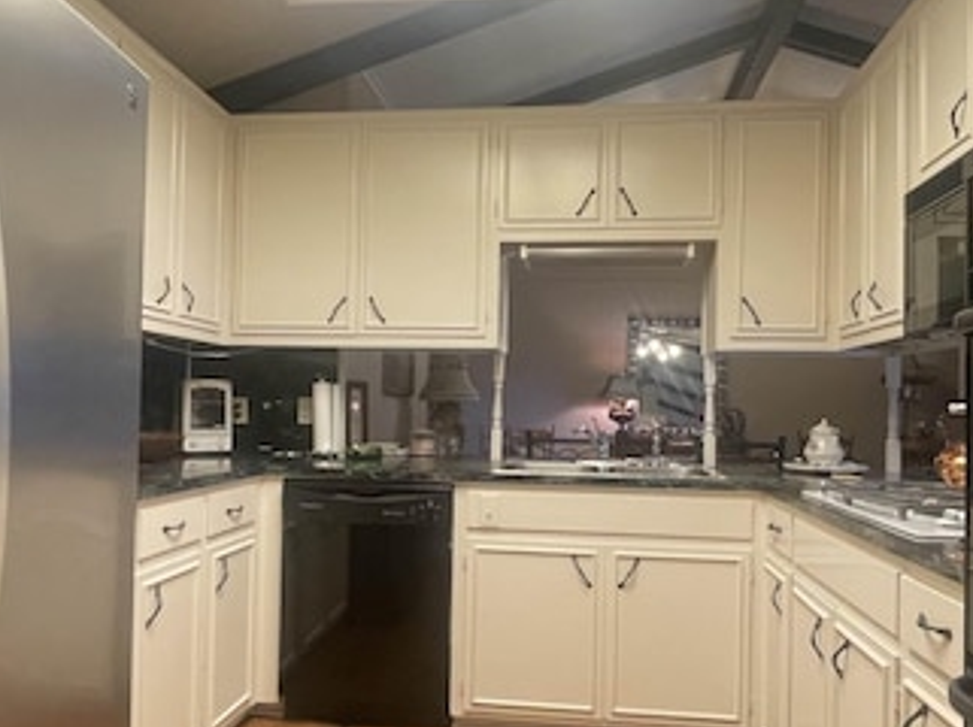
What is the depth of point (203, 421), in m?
3.094
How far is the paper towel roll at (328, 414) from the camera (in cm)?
331.8
